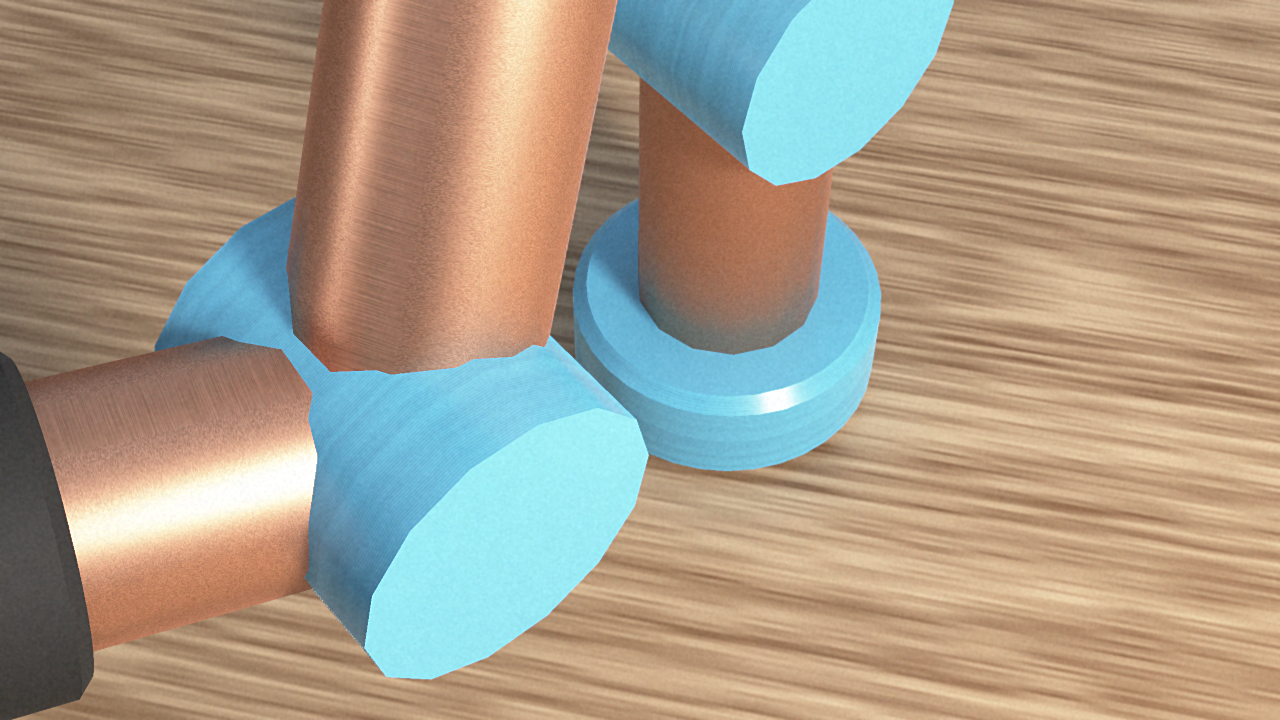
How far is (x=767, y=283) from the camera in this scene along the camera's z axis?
543 mm

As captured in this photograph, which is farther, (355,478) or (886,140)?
(886,140)

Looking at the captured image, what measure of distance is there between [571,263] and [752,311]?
97 mm

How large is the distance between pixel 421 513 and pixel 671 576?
214 millimetres

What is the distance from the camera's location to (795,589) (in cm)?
55.8

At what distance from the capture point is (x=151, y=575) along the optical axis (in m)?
0.359

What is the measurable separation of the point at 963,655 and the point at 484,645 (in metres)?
0.188

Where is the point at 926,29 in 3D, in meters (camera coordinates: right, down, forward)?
(0.070, -0.080, 0.485)

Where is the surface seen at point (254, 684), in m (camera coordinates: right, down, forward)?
(-0.104, 0.088, 0.539)

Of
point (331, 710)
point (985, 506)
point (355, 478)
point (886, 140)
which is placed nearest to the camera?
point (355, 478)

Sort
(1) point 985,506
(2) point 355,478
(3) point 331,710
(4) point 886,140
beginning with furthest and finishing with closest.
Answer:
(4) point 886,140 → (1) point 985,506 → (3) point 331,710 → (2) point 355,478

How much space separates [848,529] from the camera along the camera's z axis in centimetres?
57.0

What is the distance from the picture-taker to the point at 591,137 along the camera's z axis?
2.178ft

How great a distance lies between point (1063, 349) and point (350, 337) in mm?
305

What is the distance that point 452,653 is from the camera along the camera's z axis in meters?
0.396

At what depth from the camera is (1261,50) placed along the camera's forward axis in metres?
0.691

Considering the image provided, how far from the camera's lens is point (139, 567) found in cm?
35.7

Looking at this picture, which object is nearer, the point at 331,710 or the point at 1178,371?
the point at 331,710

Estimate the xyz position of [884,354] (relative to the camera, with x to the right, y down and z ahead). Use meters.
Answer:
(0.075, -0.002, 0.609)

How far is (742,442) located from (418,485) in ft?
0.725

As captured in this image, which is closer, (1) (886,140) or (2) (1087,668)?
(2) (1087,668)

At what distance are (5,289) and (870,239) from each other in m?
0.273

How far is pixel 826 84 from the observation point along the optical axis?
0.470 metres
